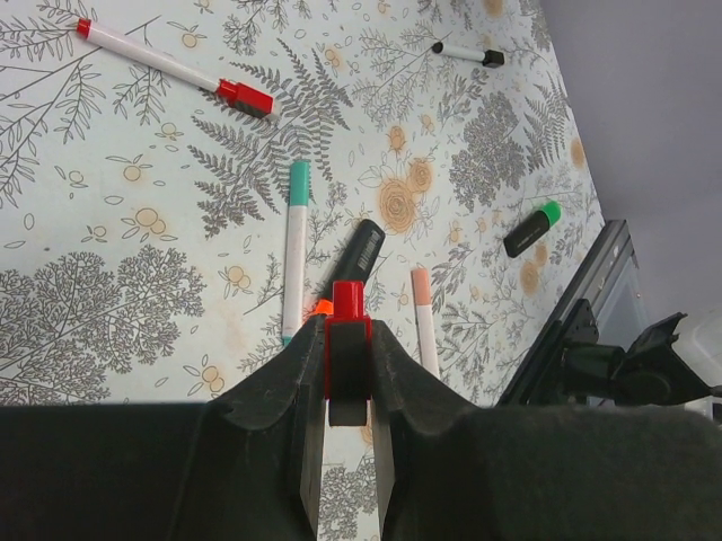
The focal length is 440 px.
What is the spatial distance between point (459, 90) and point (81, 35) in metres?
0.319

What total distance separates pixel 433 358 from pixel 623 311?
1.533 ft

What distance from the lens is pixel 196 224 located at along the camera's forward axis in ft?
0.839

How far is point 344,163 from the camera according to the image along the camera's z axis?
1.079 ft

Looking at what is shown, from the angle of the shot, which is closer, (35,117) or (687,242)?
(35,117)

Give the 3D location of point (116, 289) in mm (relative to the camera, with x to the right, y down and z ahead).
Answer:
(-122, 7, 228)

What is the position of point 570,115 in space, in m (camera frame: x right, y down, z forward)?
(0.288, -0.210, 0.579)

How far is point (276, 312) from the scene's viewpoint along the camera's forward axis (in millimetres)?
288

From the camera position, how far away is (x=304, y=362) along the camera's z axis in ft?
0.330

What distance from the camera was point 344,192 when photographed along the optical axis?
1.076 ft

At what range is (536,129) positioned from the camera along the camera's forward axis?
1.700 feet

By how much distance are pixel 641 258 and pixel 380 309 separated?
0.569 meters

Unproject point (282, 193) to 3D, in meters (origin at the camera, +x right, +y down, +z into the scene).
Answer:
(-0.046, -0.054, 0.293)

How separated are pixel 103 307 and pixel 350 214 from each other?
0.577 ft

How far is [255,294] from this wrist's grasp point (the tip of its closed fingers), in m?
0.142

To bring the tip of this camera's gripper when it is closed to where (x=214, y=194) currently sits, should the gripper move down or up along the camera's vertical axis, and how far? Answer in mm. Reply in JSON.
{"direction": "up", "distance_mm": 66}

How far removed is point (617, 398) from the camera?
47.2cm

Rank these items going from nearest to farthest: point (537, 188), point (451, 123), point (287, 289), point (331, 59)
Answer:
point (287, 289) < point (331, 59) < point (451, 123) < point (537, 188)

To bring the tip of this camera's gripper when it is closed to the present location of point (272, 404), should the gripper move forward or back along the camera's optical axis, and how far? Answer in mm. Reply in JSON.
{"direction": "back", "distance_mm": 73}

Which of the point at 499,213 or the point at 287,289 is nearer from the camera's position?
the point at 287,289

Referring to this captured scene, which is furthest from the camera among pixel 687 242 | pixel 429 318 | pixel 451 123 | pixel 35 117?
pixel 687 242

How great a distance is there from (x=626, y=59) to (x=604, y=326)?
35.7 cm

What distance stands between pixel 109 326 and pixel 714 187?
0.719m

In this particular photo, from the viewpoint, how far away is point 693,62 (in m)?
0.520

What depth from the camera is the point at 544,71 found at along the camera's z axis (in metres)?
0.537

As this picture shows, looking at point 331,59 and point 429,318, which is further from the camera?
point 429,318

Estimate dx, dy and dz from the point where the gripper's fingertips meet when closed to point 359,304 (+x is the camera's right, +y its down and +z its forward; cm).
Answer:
(0.3, -0.9, -1.9)
